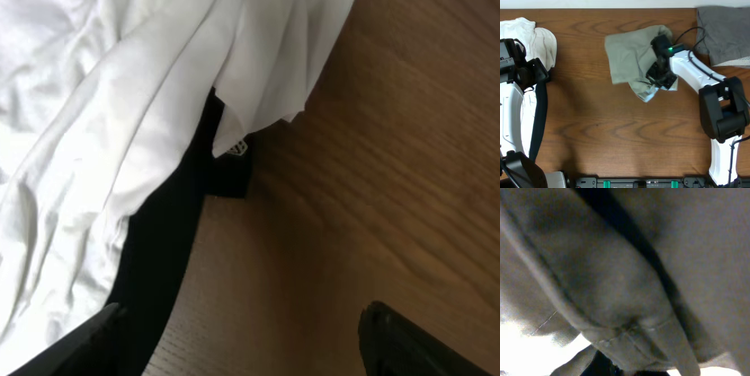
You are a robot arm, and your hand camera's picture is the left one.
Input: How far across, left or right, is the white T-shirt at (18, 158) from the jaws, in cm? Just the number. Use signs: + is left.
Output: 12.8
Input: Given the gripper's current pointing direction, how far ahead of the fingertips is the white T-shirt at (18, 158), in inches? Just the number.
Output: 4.7
